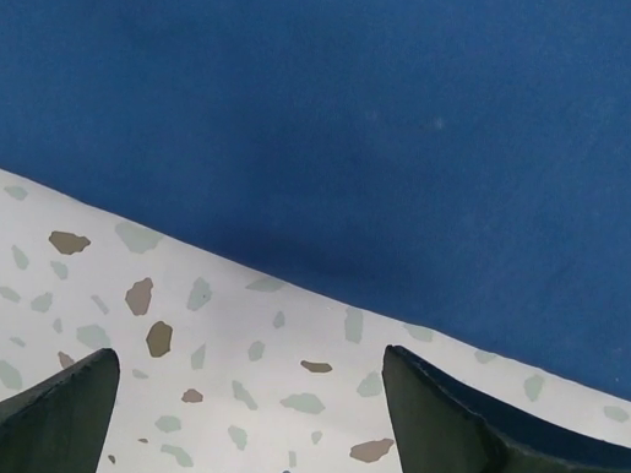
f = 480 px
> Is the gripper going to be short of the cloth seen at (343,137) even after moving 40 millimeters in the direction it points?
Yes.
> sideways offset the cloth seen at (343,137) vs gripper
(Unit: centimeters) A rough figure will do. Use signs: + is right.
3
